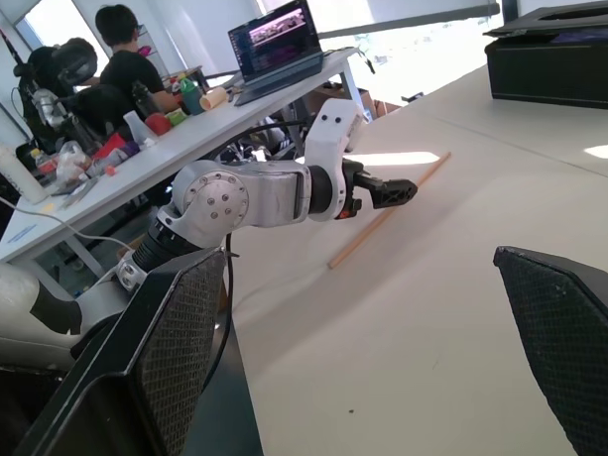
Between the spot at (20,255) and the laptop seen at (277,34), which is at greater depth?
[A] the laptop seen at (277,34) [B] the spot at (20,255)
A
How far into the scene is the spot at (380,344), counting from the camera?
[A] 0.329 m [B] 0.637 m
A
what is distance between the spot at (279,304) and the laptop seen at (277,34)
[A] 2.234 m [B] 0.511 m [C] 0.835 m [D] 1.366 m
D
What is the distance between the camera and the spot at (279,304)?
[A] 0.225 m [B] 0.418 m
B
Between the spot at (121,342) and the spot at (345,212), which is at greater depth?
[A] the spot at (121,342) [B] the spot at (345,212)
B
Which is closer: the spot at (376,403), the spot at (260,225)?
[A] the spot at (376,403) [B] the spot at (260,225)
A
